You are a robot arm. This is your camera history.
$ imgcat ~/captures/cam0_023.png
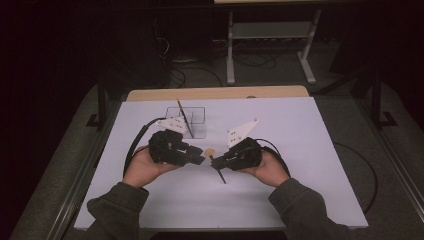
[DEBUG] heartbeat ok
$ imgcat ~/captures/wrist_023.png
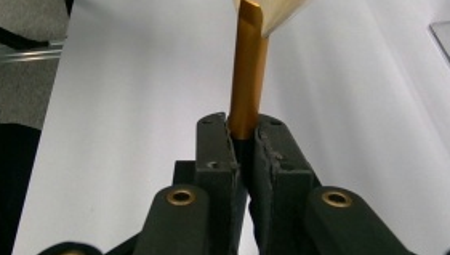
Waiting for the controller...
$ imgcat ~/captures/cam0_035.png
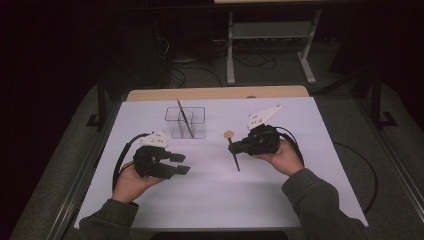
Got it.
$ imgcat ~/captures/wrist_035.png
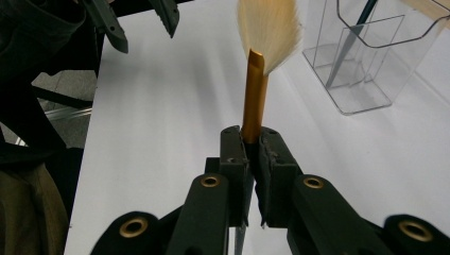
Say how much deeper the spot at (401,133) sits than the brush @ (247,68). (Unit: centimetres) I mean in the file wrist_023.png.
The spot at (401,133) sits 14.9 centimeters further back.
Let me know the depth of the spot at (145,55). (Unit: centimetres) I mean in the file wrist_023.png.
The spot at (145,55) sits about 28.3 centimeters away.
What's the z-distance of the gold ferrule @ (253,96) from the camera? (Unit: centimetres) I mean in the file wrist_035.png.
8.7 centimeters.
